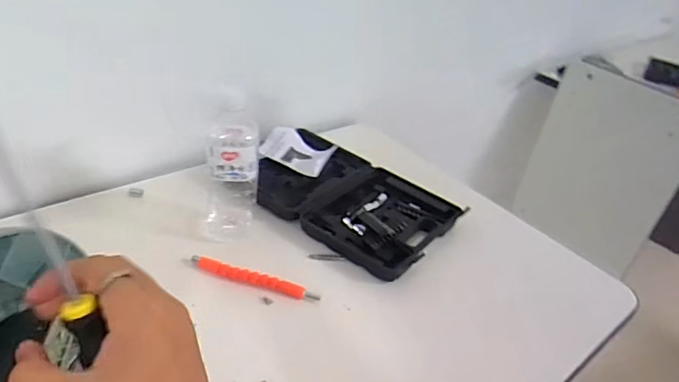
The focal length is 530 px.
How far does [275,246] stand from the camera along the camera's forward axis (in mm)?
705

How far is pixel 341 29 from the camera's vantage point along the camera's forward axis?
1.022 meters

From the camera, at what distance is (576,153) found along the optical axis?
149.5 cm

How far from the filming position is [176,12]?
2.993 feet

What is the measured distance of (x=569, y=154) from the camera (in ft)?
4.991

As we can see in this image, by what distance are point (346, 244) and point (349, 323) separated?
118mm

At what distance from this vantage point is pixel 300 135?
88.7 cm

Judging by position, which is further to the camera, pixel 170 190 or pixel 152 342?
pixel 170 190

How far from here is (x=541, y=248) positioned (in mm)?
755

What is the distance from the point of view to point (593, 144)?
4.616ft

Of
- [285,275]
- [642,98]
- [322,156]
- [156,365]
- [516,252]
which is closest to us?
[156,365]

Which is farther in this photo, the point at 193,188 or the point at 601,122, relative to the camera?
the point at 601,122

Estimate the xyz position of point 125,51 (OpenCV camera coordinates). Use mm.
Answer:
(-366, -239, 908)

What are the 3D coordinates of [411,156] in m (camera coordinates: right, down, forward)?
(0.126, -0.060, 0.924)

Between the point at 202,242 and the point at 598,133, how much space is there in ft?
3.620

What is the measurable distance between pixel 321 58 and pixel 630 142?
31.72 inches

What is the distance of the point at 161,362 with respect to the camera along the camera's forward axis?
29.2cm

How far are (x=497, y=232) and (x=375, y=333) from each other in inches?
10.02

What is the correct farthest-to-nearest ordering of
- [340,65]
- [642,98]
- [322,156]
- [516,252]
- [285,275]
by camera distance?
1. [642,98]
2. [340,65]
3. [322,156]
4. [516,252]
5. [285,275]

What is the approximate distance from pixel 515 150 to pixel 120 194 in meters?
1.119

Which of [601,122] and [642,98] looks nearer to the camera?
[642,98]

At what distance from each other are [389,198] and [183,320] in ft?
1.763

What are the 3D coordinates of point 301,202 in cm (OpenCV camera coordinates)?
(-5.6, 1.7, 79.1)
